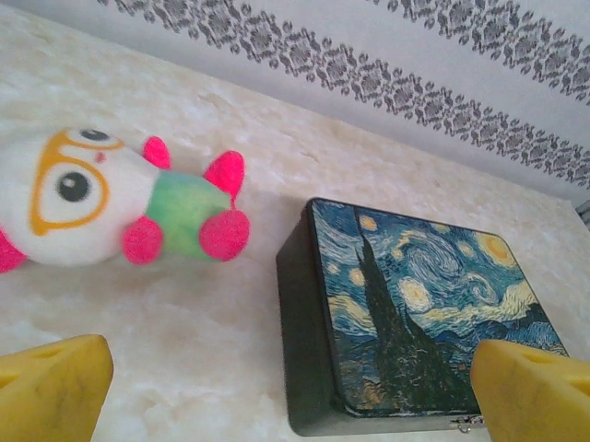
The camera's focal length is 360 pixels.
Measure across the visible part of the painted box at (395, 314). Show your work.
True size ≈ 25.2 cm
Opposite edges: (281, 318), (542, 309)
Apparent size = √((542 − 281)² + (318 − 309)²) = 261 px
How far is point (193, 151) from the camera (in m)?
0.423
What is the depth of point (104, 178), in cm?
26.3
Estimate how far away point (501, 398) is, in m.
0.082
